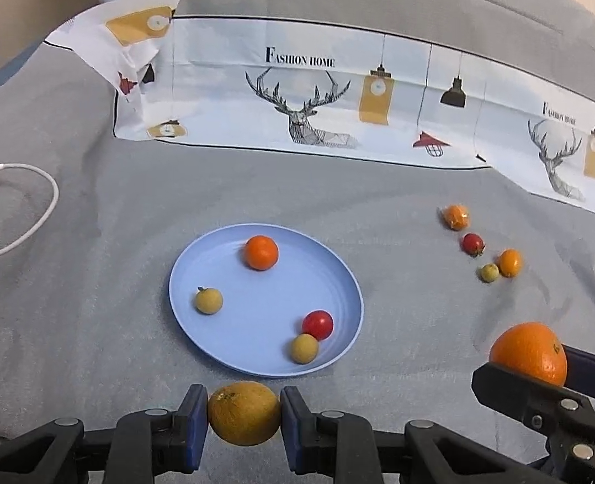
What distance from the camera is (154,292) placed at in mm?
401

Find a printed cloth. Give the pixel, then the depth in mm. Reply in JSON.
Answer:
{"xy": [368, 104], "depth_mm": 766}

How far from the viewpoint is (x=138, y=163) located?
0.555m

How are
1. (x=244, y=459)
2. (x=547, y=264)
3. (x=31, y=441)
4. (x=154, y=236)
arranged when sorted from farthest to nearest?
(x=547, y=264) → (x=154, y=236) → (x=244, y=459) → (x=31, y=441)

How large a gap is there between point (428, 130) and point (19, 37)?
3.124ft

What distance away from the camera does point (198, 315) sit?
1.272 ft

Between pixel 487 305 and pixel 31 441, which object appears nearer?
pixel 31 441

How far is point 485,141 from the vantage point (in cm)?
81.9

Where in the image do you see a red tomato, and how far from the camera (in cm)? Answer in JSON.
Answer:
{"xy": [317, 325], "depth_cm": 38.9}

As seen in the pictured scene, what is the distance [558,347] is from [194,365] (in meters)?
0.298

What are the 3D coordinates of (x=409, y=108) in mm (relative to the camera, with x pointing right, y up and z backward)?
(227, 270, -777)

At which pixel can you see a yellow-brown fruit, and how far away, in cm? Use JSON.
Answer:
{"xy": [244, 413], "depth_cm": 12.2}

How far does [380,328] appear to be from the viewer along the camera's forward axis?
0.431 m

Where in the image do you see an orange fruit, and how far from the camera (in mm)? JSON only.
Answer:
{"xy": [261, 251], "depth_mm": 443}

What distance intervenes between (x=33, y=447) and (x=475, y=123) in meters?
0.905

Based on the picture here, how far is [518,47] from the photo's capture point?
0.713 meters

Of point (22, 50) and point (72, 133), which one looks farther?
point (22, 50)

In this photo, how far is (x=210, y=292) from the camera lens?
38.9cm

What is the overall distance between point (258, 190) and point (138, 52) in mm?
321

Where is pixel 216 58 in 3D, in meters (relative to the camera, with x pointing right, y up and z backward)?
(-0.135, 0.331, -0.676)

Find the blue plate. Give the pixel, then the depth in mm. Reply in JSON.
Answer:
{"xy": [203, 269], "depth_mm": 429}

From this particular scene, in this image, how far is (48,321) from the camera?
303 millimetres
